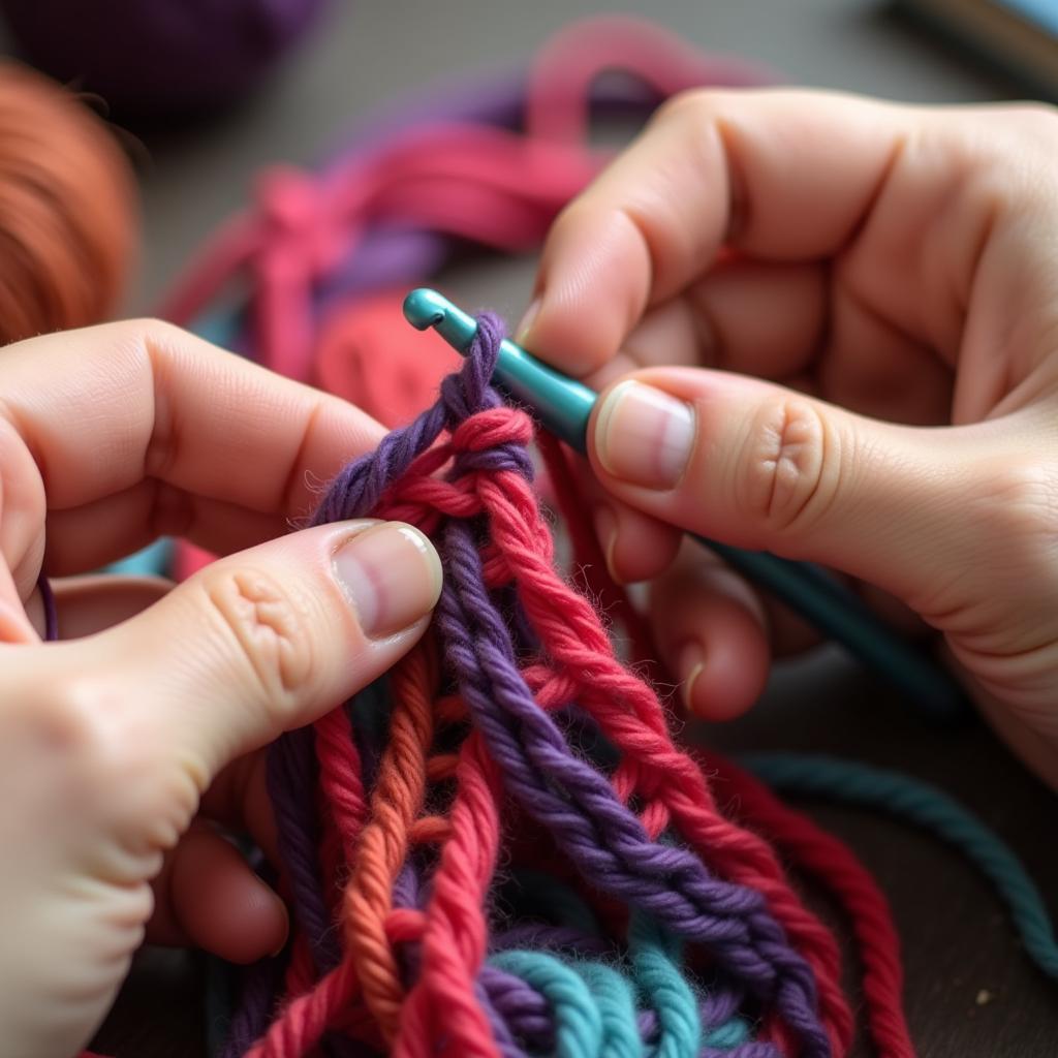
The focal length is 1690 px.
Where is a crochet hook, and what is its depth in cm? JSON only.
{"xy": [755, 567], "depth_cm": 31.5}
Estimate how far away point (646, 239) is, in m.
0.321
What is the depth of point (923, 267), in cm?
32.6
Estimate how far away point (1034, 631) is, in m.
0.272
